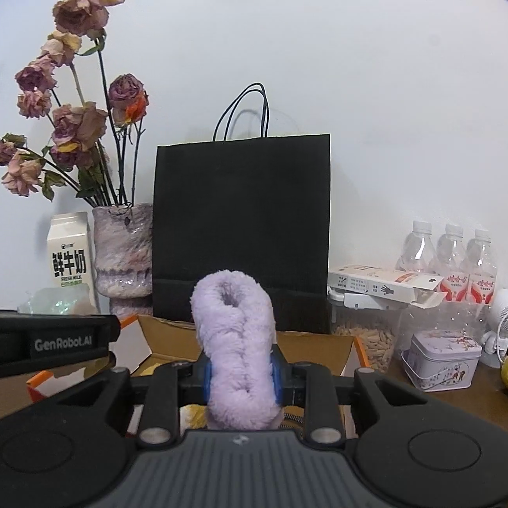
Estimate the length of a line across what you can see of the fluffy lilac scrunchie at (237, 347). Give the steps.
Physical size ≈ 2.9 cm
Opposite edges: (205, 355), (272, 345)
Apparent size = sqrt((272 - 205)^2 + (355 - 345)^2) = 68 px
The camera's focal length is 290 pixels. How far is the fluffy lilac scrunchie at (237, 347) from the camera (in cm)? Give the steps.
Depth = focal length * physical size / apparent size = 290 * 2.9 / 68 = 12.4 cm
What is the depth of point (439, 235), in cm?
40.6
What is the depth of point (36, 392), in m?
0.22
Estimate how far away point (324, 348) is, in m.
0.37
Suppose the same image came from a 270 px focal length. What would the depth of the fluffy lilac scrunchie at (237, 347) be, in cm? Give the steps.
Depth = focal length * physical size / apparent size = 270 * 2.9 / 68 = 11.5 cm
